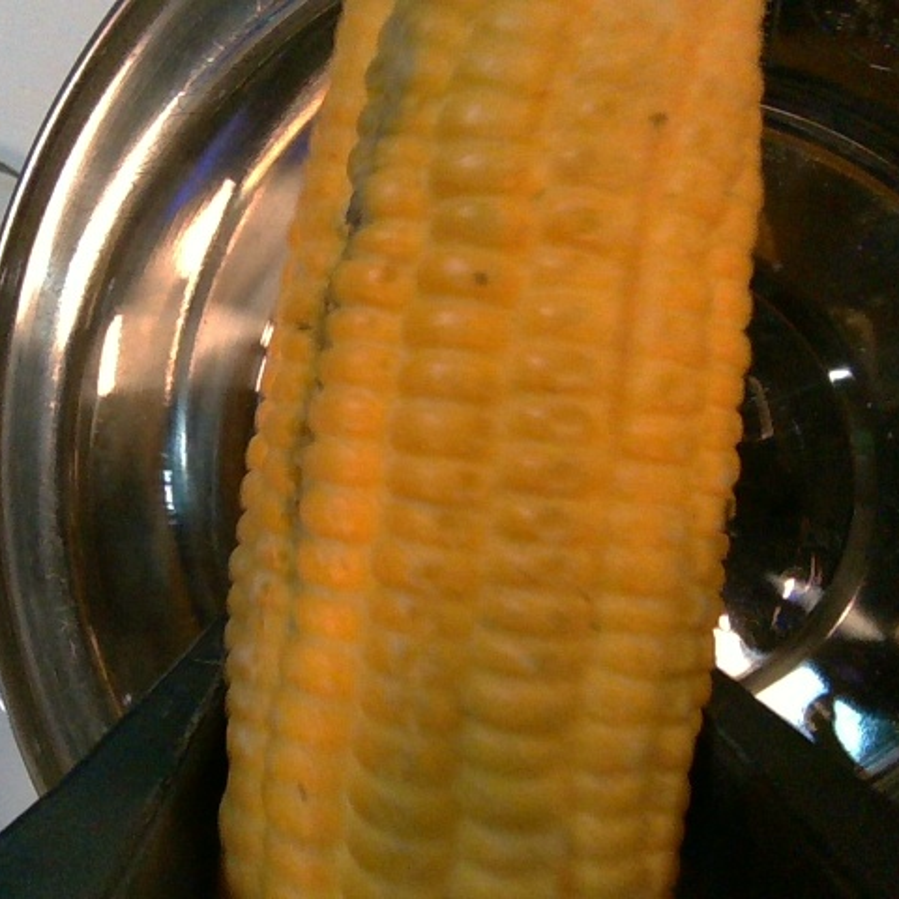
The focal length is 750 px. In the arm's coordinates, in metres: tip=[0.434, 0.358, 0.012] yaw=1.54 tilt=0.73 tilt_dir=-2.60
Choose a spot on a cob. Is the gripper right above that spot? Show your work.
Cob: at (502, 471)
Going straight down, the gripper lands at: (427, 625)
Gap right in the image: about 0.019 m
Gap up in the image: about 0.019 m
Image right, in the arm's axes = (cos(yaw), sin(yaw)) = (cos(1.54), sin(1.54)) = (0.031, 1.000)
Image up, in the arm's axes = (-sin(yaw), cos(yaw)) = (-1.000, 0.031)
Move = gap right * image right + gap up * image up = 0.019 * (0.031, 1.000) + 0.019 * (-1.000, 0.031) = (-0.018, 0.020) m
Target = tip + move = (0.434, 0.358) + (-0.018, 0.020) = (0.416, 0.378) m
Length of the move = sqrt((-0.018)^2 + 0.020^2) = 0.027 m
Lined up (within 0.02 m)? 0.027 >= 0.02, so no
